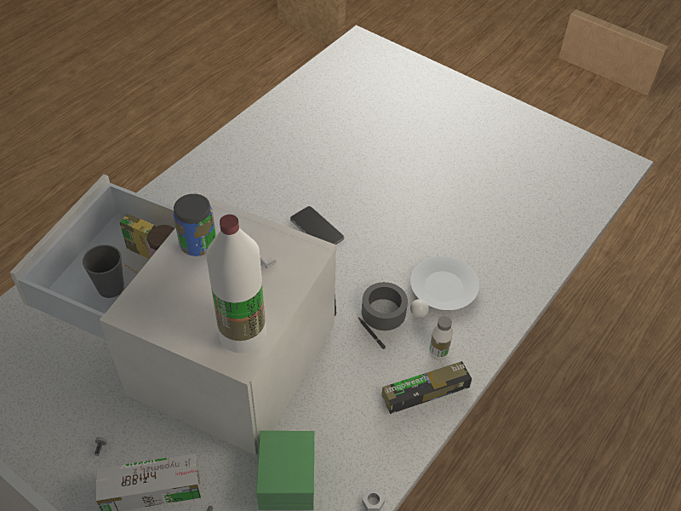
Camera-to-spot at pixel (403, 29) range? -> Approx. 3.71 m.
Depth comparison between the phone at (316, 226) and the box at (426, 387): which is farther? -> The phone.
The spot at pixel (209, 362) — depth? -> Approx. 1.48 m.
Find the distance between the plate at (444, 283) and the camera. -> Approx. 1.96 m.
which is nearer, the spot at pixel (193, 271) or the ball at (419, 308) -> The spot at pixel (193, 271).
